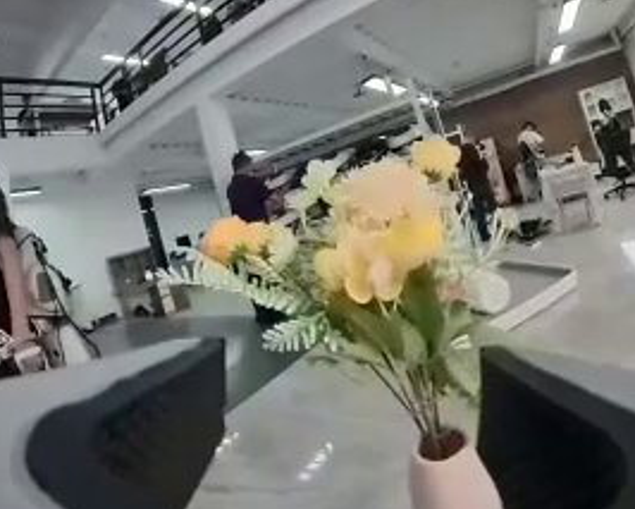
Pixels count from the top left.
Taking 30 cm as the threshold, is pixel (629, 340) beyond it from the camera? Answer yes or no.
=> yes
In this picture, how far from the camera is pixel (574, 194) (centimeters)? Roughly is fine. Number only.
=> 351
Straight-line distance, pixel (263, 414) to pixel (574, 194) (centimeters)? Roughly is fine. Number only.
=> 429
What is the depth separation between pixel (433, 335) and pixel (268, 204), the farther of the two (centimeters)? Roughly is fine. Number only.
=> 284
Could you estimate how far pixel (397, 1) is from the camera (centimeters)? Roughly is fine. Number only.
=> 236
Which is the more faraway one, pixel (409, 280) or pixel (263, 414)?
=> pixel (263, 414)
